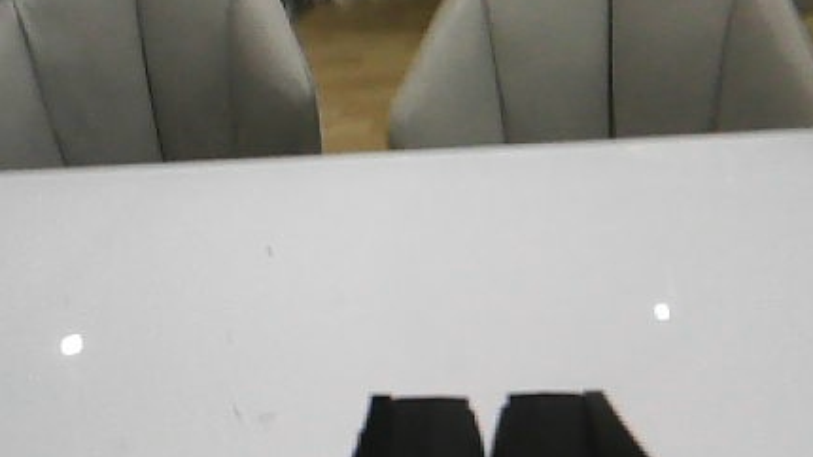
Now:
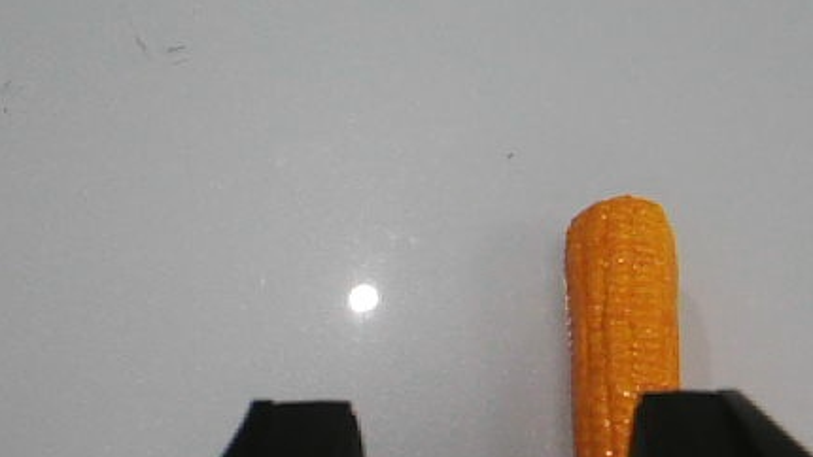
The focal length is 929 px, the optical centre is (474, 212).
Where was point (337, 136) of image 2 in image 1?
out of view
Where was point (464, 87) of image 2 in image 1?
hidden
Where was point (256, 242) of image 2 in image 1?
out of view
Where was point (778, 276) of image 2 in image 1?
out of view
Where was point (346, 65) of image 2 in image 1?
hidden
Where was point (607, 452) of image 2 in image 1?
out of view
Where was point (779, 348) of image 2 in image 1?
out of view
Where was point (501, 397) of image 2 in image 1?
out of view
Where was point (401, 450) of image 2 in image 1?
out of view
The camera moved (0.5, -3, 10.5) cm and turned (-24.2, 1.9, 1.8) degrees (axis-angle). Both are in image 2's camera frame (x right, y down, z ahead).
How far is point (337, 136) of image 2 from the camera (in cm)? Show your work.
Match in image 1: out of view, so can't triangulate
Depth by eye ≈ 45.8 cm
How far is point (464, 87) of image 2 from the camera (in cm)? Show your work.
Match in image 1: hidden, so can't triangulate
Depth by eye ≈ 46.6 cm
